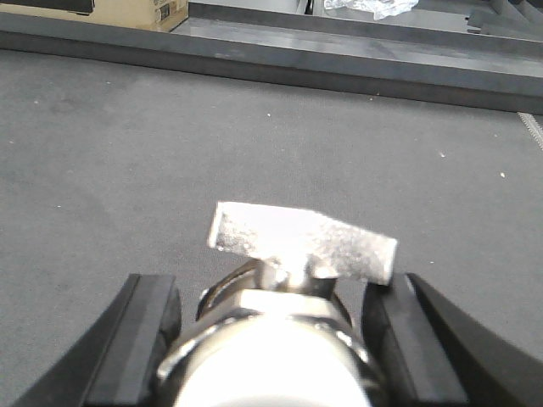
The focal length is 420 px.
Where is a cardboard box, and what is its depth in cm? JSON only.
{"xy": [146, 14], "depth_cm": 81.7}
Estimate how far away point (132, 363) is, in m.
0.080
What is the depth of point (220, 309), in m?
0.096
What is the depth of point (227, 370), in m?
0.078
